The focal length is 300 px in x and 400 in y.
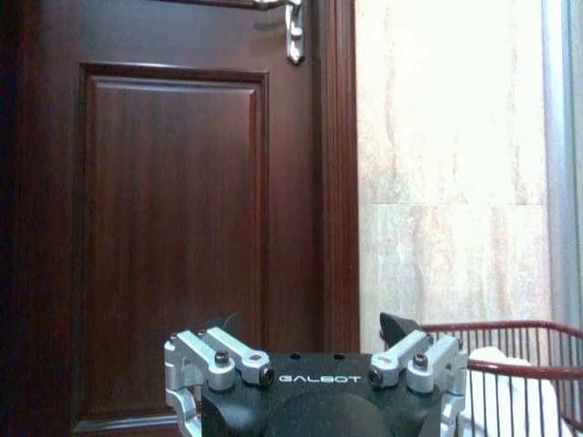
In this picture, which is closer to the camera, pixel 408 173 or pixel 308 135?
pixel 408 173

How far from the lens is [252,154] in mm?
739

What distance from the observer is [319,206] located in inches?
27.62

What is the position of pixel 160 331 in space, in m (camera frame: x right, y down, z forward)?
(-0.319, 0.194, 0.692)

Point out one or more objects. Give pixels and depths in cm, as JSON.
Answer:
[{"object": "towel", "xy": [510, 387], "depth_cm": 42.8}]

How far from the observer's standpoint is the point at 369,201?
0.67 metres

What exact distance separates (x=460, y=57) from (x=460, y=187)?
0.24 m

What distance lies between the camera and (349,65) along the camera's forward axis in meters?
0.66

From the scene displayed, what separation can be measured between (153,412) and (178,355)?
64.9cm

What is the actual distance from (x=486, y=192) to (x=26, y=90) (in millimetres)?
1078

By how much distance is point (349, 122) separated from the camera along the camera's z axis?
655mm

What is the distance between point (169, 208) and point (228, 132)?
19.7 cm

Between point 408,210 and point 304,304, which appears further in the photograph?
point 304,304

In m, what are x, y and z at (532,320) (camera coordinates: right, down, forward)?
(0.559, 0.175, 0.700)

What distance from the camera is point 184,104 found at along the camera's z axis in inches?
28.35

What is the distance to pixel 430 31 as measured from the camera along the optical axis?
0.71 metres

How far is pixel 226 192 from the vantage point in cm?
72.6
